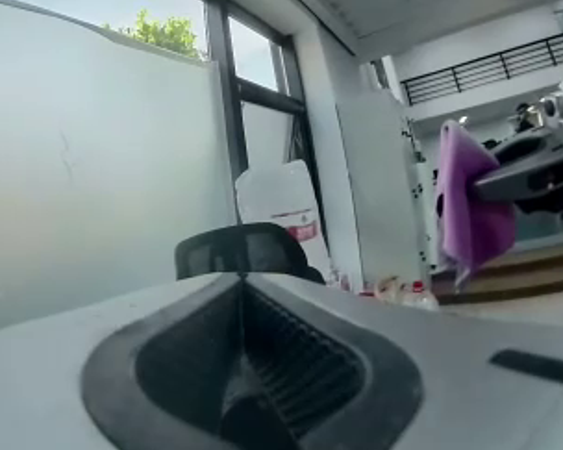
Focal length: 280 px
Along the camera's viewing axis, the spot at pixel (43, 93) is 67.8 cm out.
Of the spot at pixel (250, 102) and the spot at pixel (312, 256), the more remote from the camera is the spot at pixel (250, 102).
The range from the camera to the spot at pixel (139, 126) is 103.0 cm.
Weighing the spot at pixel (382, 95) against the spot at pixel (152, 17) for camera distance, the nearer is the spot at pixel (152, 17).
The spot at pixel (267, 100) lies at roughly 174.8 cm from the camera.
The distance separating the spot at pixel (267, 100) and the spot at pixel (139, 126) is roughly 98.7 cm.
